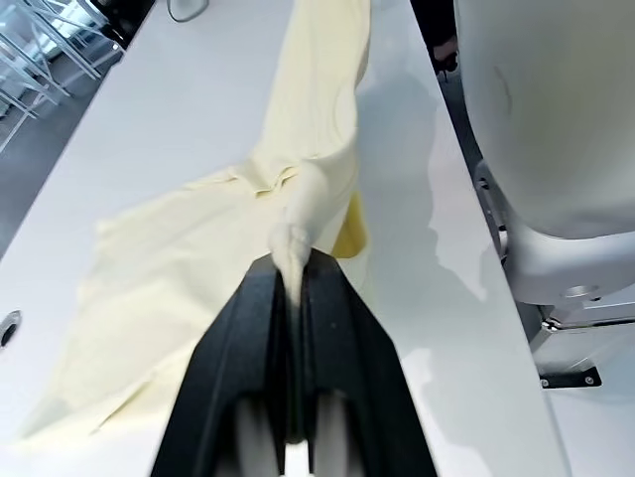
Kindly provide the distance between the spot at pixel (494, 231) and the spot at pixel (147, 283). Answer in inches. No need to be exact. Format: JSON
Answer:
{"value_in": 12}
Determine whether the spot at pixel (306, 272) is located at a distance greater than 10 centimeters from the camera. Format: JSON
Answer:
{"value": false}
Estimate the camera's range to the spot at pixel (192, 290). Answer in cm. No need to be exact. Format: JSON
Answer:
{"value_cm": 27}
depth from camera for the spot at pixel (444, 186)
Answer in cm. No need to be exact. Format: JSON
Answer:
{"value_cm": 24}
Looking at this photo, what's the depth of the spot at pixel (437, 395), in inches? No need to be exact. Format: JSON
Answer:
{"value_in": 7}
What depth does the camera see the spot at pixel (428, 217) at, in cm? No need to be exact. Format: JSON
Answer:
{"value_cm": 23}
